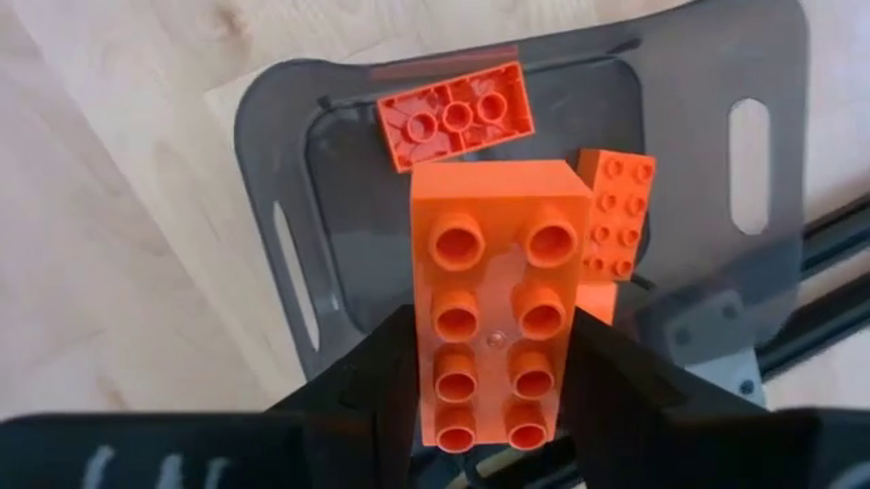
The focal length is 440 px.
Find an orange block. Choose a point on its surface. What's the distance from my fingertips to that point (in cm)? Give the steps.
Where the fingertips would meet: pixel (479, 322), depth ≈ 10.9 cm
Orange block: pixel (499, 211), depth ≈ 7.5 cm
Ahead = object depth - fingertip depth = 7.5 - 10.9 = -3.4 cm
Right of the fingertips ≈ 0.0 cm
Down from the fingertips ≈ -2.5 cm
Distance = sqrt(ahead^2 + right^2 + down^2) = sqrt((-3.4)^2 + 0.0^2 + (-2.5)^2) = 4.2 cm
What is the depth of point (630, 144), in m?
0.234
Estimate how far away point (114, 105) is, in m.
0.187
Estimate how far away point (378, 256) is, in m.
0.220
